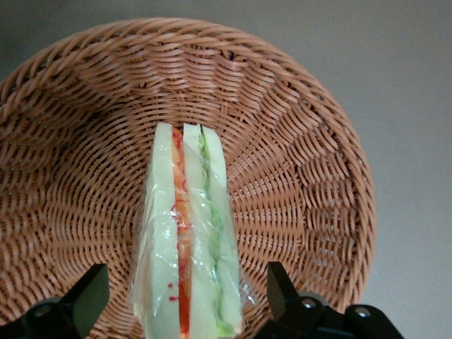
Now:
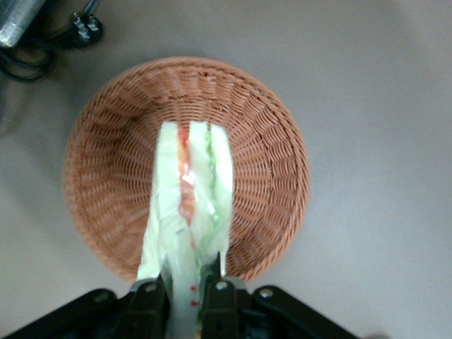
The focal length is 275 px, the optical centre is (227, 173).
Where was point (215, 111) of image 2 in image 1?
[231, 120]
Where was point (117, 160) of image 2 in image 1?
[61, 181]
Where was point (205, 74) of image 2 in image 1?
[231, 56]
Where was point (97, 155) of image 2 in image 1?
[25, 169]
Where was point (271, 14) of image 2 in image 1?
out of view
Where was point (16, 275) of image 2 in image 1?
out of view
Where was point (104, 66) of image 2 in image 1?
[60, 27]
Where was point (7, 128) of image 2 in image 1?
out of view
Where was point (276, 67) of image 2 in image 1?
[327, 68]
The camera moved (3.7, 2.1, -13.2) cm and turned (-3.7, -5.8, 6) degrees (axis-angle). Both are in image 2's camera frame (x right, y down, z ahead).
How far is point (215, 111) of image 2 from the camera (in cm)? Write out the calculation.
Match in image 1: (231, 120)
Lens distortion: small
Without the rotation = (231, 120) rotated by (3.7, 5.8, -6) degrees = (253, 99)
Disparity in x = 253 − 215 = 38 px
Pixels from centre = 253 − 227 = 26 px
Depth = (focal length × move right − pixels from centre × move ahead) ÷ disparity = (275 × 3.7 − 26 × (-13.2)) ÷ 38 = (1017.5 − (-343.2)) ÷ 38 = 1360.7 ÷ 38 = 35.8 cm
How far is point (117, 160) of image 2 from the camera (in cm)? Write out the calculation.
Match in image 1: (61, 181)
Lens distortion: small
Without the rotation = (61, 181) rotated by (3.7, 5.8, -6) degrees = (98, 178)
Disparity in x = 98 − 117 = -19 px
Pixels from centre = 98 − 227 = -129 px
Depth = (focal length × move right − pixels from centre × move ahead) ÷ disparity = (275 × 3.7 − (-129) × (-13.2)) ÷ (-19) = (1017.5 − 1702.8) ÷ (-19) = -685.3 ÷ (-19) = 36.1 cm
